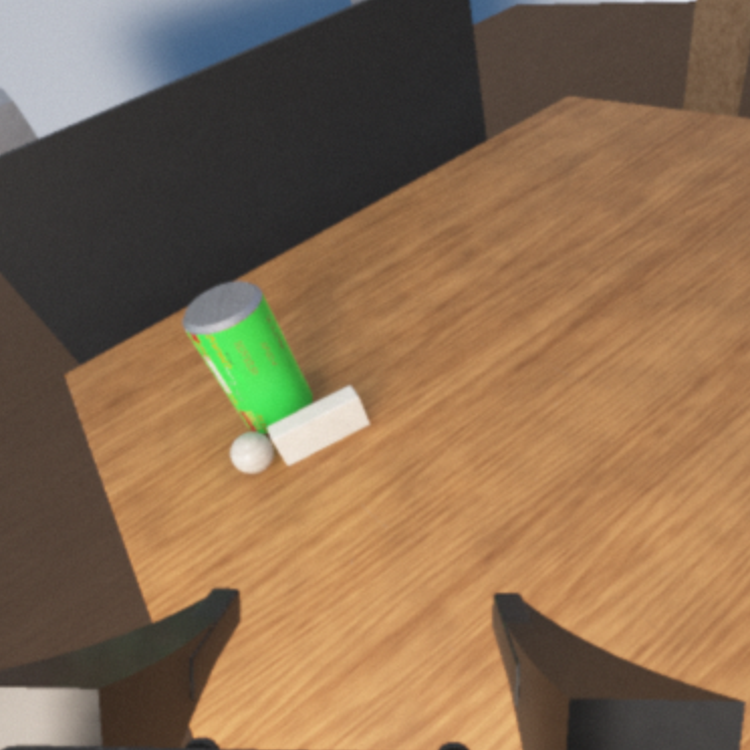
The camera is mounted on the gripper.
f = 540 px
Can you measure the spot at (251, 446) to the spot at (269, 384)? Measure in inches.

~2 in

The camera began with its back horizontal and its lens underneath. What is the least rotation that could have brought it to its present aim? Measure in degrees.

~51 degrees

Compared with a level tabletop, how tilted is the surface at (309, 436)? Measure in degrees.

~89 degrees

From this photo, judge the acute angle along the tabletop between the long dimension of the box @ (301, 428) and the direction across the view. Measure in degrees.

~23 degrees

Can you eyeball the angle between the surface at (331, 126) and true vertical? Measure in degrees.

~0 degrees

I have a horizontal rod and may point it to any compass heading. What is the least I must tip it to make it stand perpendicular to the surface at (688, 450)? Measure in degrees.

~90 degrees

